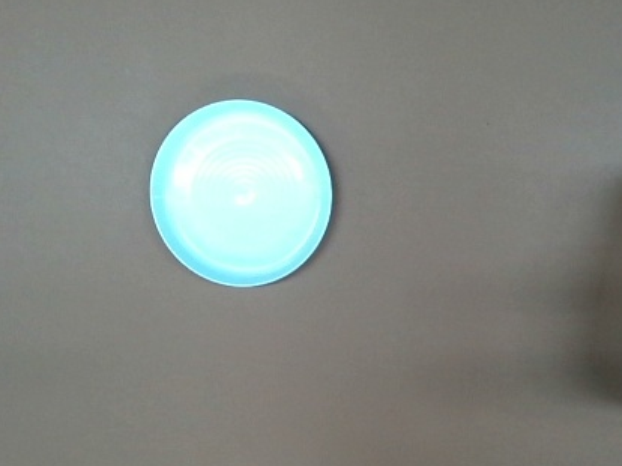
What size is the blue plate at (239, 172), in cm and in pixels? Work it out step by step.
Real size ≈ 18.4 cm
Edges: (241, 101), (241, 286)
Apparent size = 286 - 101 = 185 px
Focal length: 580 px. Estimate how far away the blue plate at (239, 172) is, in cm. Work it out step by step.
Distance from the camera = focal length · real size / apparent size = 580 · 18.4 / 185 = 57.7 cm
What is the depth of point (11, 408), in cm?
64.8
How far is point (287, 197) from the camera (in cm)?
59.1
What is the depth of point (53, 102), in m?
0.590
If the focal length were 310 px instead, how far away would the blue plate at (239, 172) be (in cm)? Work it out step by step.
Distance from the camera = focal length · real size / apparent size = 310 · 18.4 / 185 = 30.8 cm
